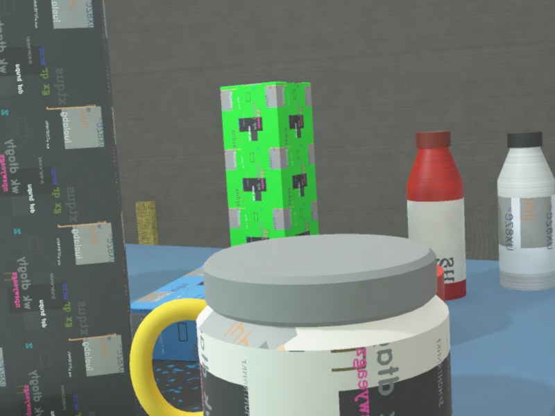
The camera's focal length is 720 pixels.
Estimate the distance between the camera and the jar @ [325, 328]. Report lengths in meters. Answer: The jar @ [325, 328] is at a depth of 0.203 metres.
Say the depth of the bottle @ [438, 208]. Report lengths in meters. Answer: The distance from the camera to the bottle @ [438, 208] is 0.601 metres.
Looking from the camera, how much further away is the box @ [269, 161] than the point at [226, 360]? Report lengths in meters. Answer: The depth gap between the point at [226, 360] and the farther box @ [269, 161] is 0.539 metres.
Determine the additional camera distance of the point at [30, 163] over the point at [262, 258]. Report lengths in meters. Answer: Along the optical axis, the point at [30, 163] lies beyond the point at [262, 258] by 0.139 metres.
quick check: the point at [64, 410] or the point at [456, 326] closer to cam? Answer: Looking at the point at [64, 410] and the point at [456, 326], what sits nearer the lens is the point at [64, 410].
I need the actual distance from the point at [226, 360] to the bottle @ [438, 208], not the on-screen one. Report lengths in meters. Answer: Straight-line distance, the point at [226, 360] to the bottle @ [438, 208]: 0.419 metres.
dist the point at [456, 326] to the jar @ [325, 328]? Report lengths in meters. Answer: The direct distance between the point at [456, 326] and the jar @ [325, 328] works out to 0.364 metres.
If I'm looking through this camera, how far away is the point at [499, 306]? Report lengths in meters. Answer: From where the picture was taken, the point at [499, 306] is about 0.589 metres away.
